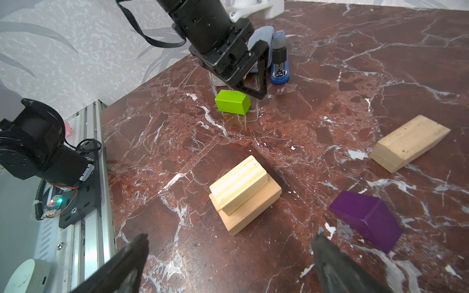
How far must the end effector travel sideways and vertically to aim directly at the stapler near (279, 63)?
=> Right: 4.0in / up: 3.1in
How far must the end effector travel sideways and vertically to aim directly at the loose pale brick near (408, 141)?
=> Right: 7.8in / up: 0.5in
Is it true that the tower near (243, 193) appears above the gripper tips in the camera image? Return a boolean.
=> True
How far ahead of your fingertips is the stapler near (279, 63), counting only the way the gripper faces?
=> Approx. 11.2in
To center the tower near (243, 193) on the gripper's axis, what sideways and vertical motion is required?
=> Right: 0.7in / down: 1.3in
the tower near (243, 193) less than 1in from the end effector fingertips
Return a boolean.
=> False
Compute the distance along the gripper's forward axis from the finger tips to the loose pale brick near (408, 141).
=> Approx. 3.9in
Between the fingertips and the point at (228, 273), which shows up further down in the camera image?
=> The point at (228, 273)
